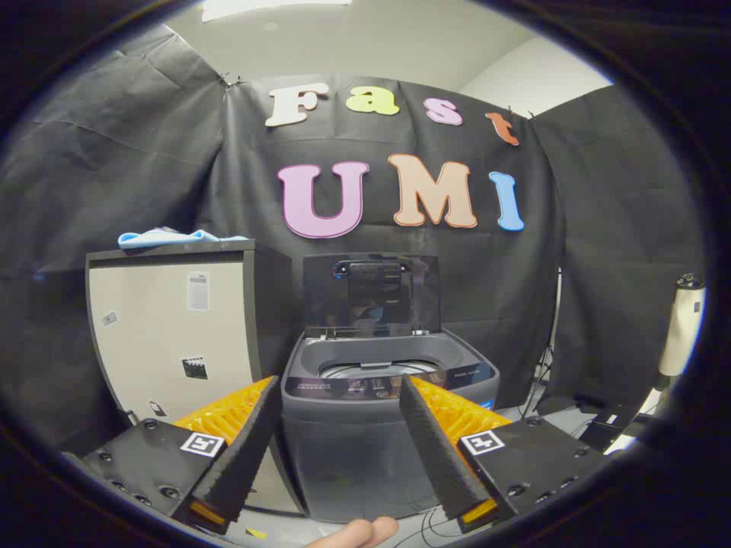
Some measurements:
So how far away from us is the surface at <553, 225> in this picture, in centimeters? ~90.3 cm
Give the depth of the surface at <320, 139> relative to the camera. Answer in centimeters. ~78.7 cm
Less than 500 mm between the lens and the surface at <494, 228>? no
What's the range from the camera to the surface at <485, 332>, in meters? ~0.850 m
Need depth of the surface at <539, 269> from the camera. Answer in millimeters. ~883 mm
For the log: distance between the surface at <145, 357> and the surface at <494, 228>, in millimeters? ~1101 mm
